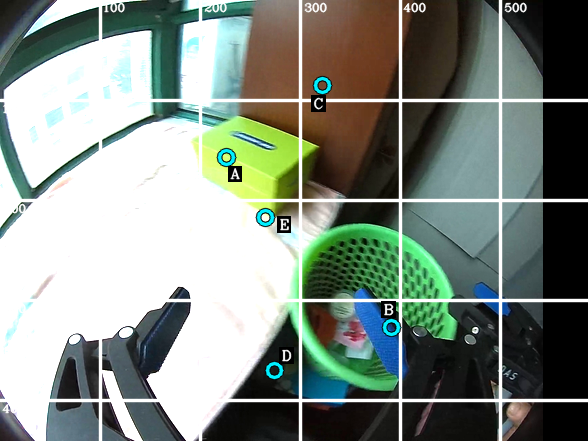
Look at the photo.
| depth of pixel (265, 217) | 37.0cm. |
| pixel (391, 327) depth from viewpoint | 7.1cm. |
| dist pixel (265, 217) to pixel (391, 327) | 31.2cm. |
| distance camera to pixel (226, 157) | 33.8cm. |
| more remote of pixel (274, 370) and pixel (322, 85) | Pixel (274, 370). |
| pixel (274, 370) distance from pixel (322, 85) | 58.3cm. |
